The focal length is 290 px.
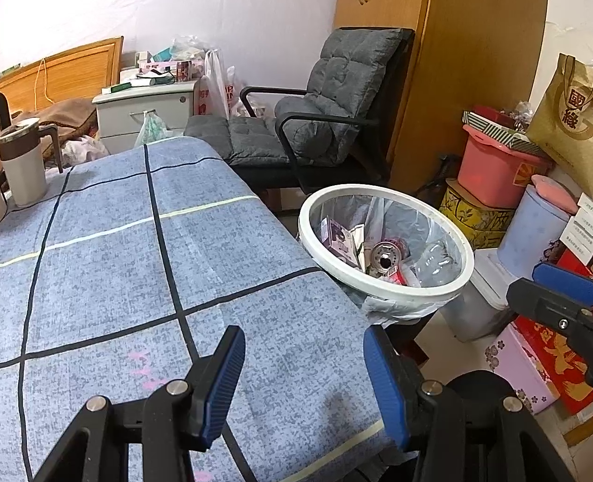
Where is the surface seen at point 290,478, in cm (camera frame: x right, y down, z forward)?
(-0.4, 14.4, 13.1)

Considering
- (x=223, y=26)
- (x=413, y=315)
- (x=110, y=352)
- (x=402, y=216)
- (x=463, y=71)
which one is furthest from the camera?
(x=223, y=26)

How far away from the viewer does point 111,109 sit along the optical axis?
2.668 ft

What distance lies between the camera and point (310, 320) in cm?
23.3

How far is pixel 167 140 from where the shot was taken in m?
0.55

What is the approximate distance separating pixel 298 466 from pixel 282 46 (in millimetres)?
1558

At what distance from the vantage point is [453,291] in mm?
276

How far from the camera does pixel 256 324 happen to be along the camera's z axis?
222mm

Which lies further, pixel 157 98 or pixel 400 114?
pixel 157 98

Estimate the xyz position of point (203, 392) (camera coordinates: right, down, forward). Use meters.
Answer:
(-0.027, 0.042, 0.070)

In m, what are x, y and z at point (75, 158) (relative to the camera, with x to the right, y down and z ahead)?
(-0.714, -0.279, 0.700)

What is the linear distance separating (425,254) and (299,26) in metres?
1.38

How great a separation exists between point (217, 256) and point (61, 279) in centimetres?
17.8

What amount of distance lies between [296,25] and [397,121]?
2.947ft

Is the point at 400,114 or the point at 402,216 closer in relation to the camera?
the point at 402,216

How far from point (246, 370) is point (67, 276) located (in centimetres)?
21.7

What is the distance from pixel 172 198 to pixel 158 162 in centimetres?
14.5

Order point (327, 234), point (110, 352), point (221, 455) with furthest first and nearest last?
point (327, 234) → point (110, 352) → point (221, 455)

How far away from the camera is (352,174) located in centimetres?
79.9

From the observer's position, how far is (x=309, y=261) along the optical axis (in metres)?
0.29

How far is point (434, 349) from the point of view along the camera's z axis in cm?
80.8

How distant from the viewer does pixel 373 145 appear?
0.78m

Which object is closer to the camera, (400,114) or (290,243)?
(290,243)
